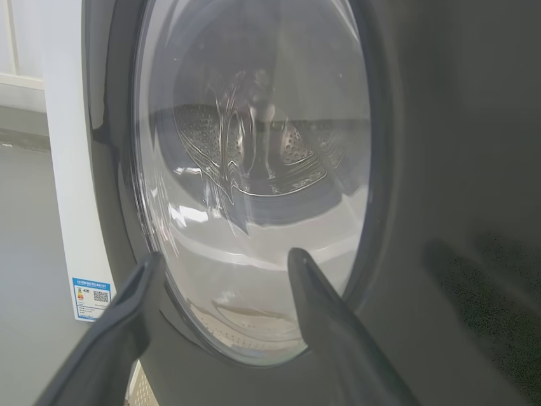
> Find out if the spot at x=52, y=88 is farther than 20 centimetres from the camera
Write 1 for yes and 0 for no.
1
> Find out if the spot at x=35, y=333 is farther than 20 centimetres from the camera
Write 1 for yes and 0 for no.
1
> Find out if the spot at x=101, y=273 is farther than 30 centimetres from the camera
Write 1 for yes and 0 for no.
1
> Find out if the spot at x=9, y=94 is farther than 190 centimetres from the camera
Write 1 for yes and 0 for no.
0
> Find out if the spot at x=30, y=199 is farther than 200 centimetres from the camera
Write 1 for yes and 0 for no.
0
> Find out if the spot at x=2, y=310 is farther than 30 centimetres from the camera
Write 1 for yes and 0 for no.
1
